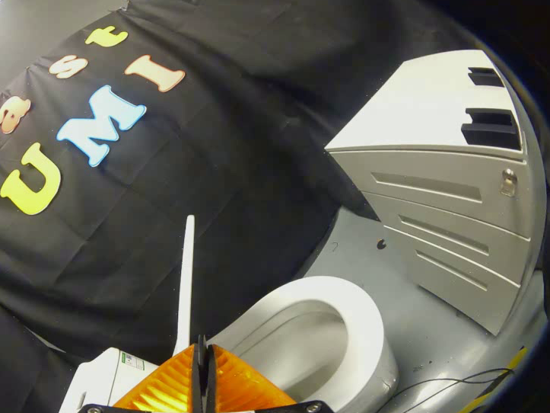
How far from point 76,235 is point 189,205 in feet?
1.703

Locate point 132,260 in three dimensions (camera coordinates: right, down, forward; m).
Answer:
(-0.584, 0.252, 0.887)

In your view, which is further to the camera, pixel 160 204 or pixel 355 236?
pixel 355 236

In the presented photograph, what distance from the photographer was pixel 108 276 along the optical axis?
83.1 cm

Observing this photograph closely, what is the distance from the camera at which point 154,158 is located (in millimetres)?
958

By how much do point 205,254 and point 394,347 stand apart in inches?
34.36

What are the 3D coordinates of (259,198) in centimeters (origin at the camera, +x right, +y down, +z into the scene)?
(-7.2, -4.2, 115.2)

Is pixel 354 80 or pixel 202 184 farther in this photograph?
pixel 202 184

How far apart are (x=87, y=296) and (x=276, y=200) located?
1012mm

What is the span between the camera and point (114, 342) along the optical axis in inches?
31.39

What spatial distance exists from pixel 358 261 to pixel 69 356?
4.882ft

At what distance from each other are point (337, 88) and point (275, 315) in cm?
94.5

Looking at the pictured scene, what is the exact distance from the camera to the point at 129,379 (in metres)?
0.335

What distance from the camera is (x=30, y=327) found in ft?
1.951

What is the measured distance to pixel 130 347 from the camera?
829mm

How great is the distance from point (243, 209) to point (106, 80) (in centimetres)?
99.5

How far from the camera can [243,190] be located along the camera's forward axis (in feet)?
3.673

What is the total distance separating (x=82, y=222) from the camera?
801 millimetres

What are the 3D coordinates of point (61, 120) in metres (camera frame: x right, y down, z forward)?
(-0.915, -0.520, 0.772)

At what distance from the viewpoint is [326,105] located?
1002mm

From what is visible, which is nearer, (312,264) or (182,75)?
(182,75)
